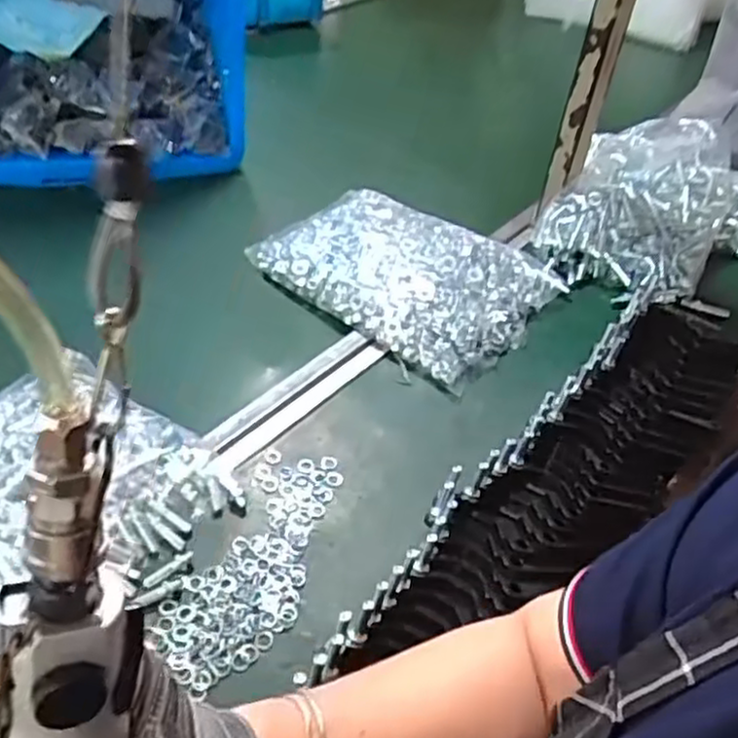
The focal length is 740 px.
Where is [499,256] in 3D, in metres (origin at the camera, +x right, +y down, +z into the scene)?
(0.139, -0.119, 0.782)

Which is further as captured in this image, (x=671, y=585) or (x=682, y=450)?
(x=682, y=450)

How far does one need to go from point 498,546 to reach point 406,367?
0.670ft

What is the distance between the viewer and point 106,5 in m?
0.849

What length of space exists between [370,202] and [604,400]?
1.150 feet

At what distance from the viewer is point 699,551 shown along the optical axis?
1.011ft

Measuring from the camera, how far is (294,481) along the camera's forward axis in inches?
23.03

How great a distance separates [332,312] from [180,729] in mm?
485

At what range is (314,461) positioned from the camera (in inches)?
23.83

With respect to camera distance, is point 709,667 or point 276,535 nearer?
point 709,667

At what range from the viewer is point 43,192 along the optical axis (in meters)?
0.862

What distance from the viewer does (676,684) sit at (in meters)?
0.273

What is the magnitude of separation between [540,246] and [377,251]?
7.76 inches

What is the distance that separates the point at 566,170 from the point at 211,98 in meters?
0.436

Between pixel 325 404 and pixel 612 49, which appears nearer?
pixel 325 404

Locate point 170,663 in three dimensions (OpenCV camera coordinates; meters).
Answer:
(-0.128, 0.190, 0.475)

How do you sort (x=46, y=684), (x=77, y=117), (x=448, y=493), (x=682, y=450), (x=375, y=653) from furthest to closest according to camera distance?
(x=77, y=117)
(x=682, y=450)
(x=448, y=493)
(x=375, y=653)
(x=46, y=684)

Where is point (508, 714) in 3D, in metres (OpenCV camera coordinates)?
(0.071, 0.174, 0.372)

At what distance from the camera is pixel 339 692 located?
376 millimetres

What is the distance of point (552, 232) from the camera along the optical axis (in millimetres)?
822

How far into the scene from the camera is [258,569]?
1.731 feet

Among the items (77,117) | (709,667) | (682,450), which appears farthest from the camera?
(77,117)

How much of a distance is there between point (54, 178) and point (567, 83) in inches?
45.37
